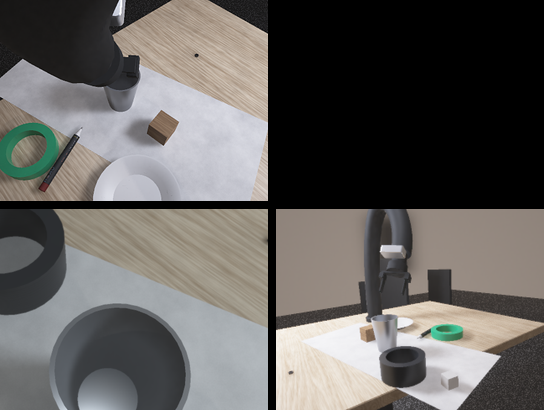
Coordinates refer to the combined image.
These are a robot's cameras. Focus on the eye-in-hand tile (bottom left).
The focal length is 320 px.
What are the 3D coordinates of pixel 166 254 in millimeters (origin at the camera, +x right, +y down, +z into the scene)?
(35, -59, 344)

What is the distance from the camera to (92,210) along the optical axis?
356 mm

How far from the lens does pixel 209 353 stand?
30.1 centimetres

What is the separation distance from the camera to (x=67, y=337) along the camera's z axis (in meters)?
0.187

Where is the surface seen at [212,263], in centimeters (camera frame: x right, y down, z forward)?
(8.5, -5.0, 34.8)

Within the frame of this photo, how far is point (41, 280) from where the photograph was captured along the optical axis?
26.1cm

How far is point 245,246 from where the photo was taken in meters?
0.366

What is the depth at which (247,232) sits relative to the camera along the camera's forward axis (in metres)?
0.375

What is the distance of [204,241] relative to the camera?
1.181 feet

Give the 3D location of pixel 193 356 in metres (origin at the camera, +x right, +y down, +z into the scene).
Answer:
(0.055, 0.044, 0.297)

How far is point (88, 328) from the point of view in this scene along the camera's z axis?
0.205 m

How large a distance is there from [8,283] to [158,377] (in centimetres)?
13.8

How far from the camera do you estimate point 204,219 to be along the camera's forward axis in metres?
0.374
